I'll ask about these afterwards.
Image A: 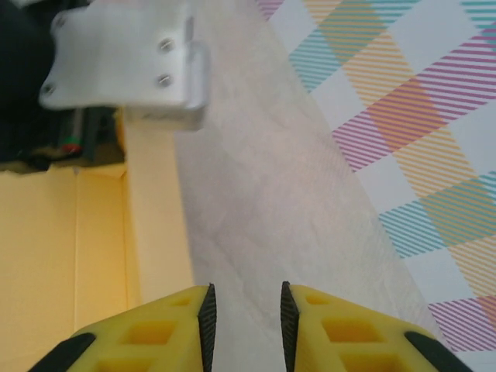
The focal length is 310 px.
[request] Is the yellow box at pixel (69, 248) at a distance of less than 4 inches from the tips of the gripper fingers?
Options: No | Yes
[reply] No
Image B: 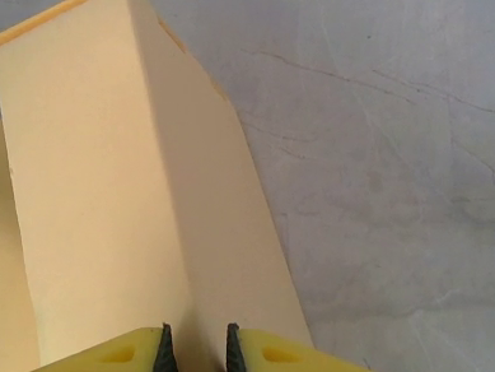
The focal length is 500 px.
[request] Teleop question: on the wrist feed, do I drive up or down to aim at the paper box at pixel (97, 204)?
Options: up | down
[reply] up
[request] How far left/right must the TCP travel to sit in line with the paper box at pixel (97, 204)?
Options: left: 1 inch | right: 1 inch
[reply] left: 1 inch
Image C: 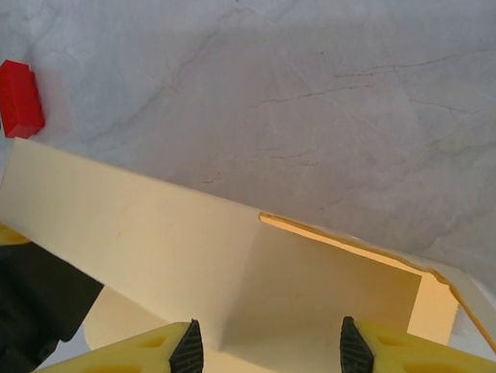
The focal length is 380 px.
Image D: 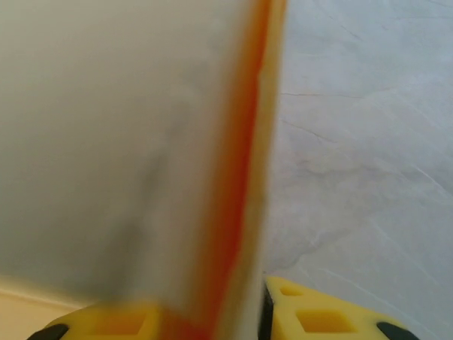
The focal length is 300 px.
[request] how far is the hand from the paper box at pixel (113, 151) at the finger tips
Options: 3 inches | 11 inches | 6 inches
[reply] 3 inches
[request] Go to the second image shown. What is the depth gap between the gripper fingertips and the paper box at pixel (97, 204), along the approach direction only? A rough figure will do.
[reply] 1 inch.
